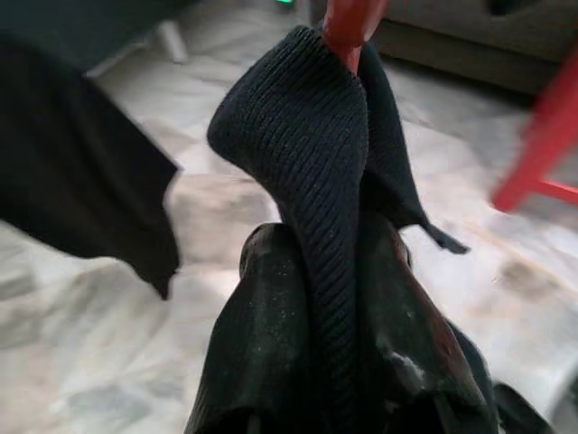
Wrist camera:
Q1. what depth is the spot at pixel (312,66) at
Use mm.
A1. 69

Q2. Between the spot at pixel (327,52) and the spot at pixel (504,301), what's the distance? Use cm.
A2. 89.7

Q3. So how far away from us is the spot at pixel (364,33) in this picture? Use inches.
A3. 2.7

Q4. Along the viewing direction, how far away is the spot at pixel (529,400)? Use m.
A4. 0.688

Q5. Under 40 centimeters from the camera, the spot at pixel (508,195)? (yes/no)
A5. no

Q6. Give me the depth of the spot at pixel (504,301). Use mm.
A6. 803

